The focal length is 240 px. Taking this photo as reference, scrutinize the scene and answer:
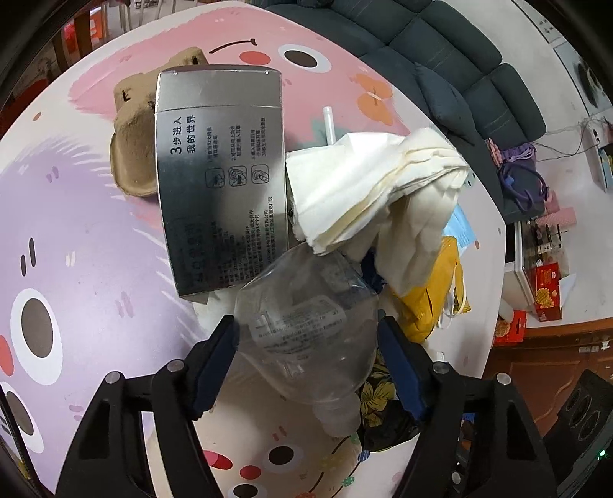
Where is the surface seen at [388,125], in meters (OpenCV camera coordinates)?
(0.081, -0.131, 0.194)

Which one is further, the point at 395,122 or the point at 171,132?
the point at 395,122

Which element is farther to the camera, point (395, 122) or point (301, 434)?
point (395, 122)

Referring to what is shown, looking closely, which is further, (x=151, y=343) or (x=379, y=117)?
(x=379, y=117)

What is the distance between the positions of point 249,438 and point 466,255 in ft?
0.801

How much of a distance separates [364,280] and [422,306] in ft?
0.139

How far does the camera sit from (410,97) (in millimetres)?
784

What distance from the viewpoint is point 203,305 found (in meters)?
0.105

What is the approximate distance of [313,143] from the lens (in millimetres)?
151

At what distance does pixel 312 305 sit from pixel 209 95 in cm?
8.8

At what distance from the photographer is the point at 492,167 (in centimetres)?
96.6

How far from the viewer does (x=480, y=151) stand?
937mm

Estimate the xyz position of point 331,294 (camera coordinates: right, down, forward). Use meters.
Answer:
(0.010, 0.013, 0.091)

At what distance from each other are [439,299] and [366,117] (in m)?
0.167

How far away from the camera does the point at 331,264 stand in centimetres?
9.1

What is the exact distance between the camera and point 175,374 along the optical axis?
0.064 metres

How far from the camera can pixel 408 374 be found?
0.071m

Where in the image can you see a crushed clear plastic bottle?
(307, 329)
